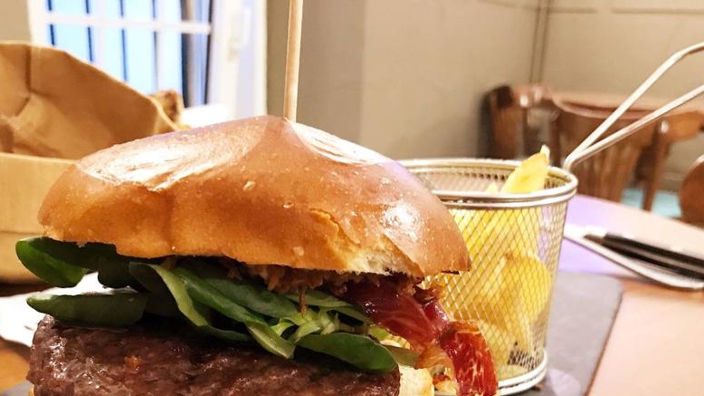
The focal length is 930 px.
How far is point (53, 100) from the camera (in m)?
0.480
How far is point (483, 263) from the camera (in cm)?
35.9
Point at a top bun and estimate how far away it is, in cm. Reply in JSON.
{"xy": [255, 203], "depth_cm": 26.8}
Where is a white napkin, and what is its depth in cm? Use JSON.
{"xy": [20, 312], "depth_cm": 40.3}
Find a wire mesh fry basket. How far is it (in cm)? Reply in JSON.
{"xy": [527, 233], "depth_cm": 36.4}
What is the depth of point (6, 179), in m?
0.397
